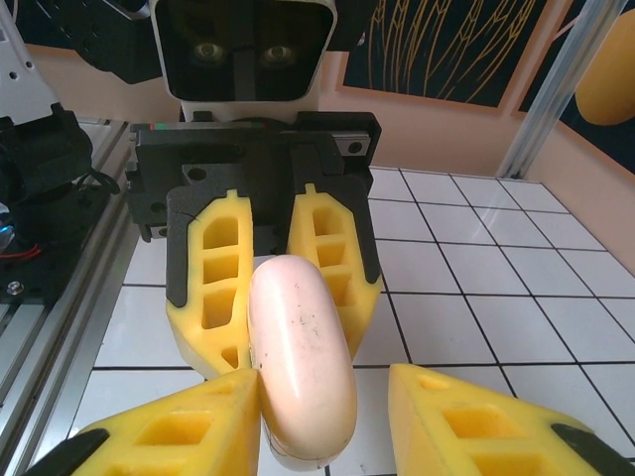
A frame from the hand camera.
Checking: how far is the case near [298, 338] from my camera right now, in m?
0.088
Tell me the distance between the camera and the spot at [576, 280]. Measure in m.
0.550
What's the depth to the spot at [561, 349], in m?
0.446
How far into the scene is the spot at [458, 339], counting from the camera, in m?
0.433
